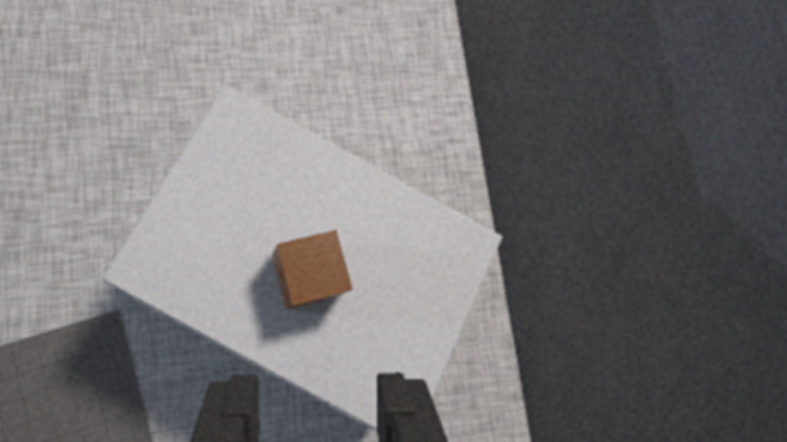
Operator: How far in front of the end effector tip, along its axis, is the block @ (312, 269)? Report lengths in millimeters. No need to be exact.
Robot: 86 mm
Operator: Please find the distance between the box @ (284, 196) and the gripper's fingertips. Report lengths in millimeters. No need to be exact.
Robot: 127 mm
Operator: What left-right and up-down translation of the end effector aligns it with the block @ (312, 269), leaving depth alone? Report lengths in millimeters. No need to be exact.
Robot: 1 mm left, then 7 mm up
Operator: According to the camera on the gripper, do we move up or down to point at the spot at pixel (0, 405)?
Robot: down
Operator: Looking at the image, how far left or right of the fingertips is the spot at pixel (378, 334)? Report lengths in millimeters. No need to be exact.
Robot: 28 mm right
Operator: If the end effector travels 60 mm straight along where it's pointed, does it stop short of the spot at pixel (378, 334)?
Robot: yes
Operator: Please say if the spot at pixel (0, 405) is on the left or right of the tool.
Robot: left
